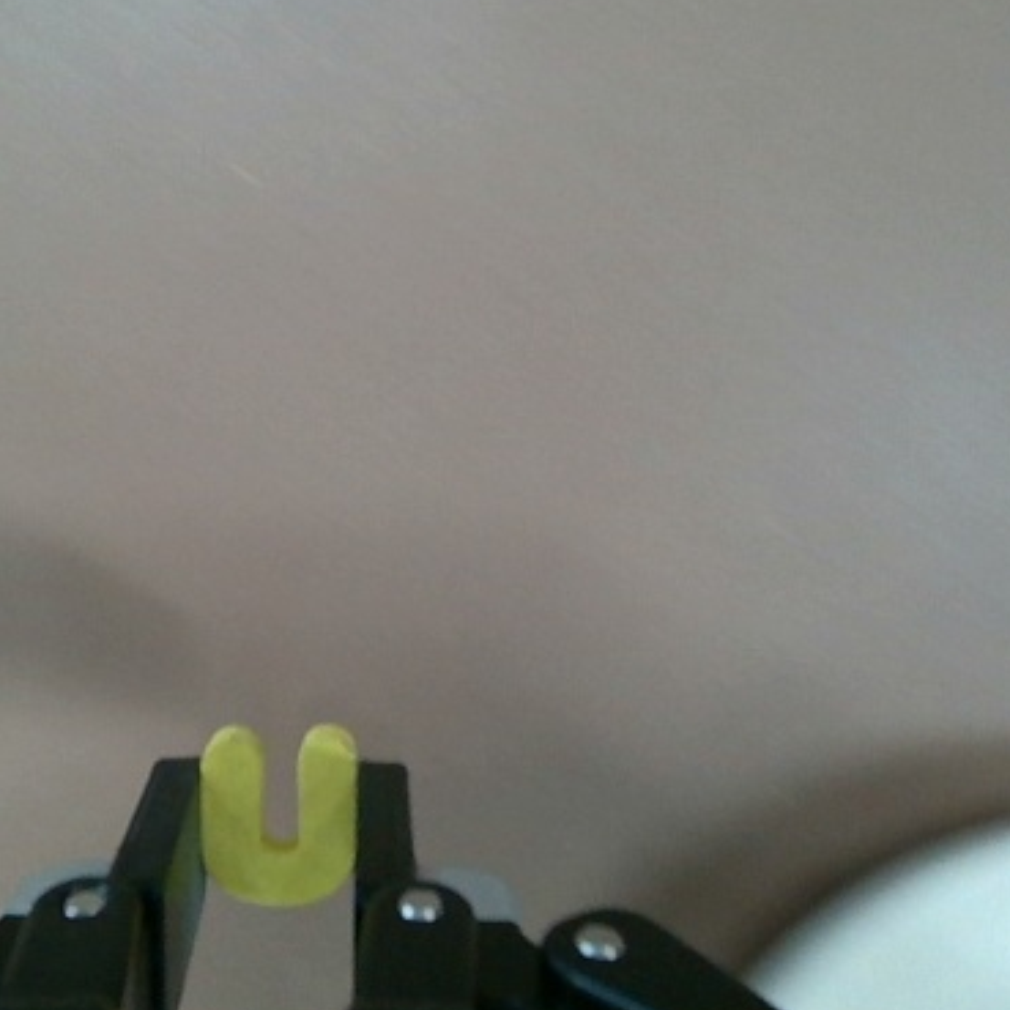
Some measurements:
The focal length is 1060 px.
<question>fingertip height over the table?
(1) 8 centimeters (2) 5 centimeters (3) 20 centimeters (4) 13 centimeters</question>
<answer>(2)</answer>
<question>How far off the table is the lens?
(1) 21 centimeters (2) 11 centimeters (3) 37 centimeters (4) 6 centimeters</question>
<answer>(1)</answer>
